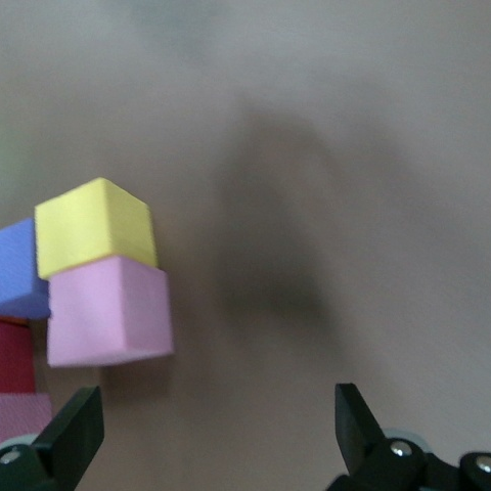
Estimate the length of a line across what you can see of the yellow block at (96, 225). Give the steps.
Actual size ≈ 8.3 cm
Edge pixels: (36, 232), (150, 219)
Size in pixels = √((150 - 36)² + (232 - 219)²) = 115 px
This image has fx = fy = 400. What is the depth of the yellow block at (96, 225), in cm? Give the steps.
Depth = focal length · actual size / size in pixels = 400 · 8.3 / 115 = 28.9 cm
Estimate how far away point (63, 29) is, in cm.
44.3
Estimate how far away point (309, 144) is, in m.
0.299
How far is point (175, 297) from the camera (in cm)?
30.2
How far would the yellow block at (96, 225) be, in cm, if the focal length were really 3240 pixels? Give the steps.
Depth = focal length · actual size / size in pixels = 3240 · 8.3 / 115 = 233.8 cm
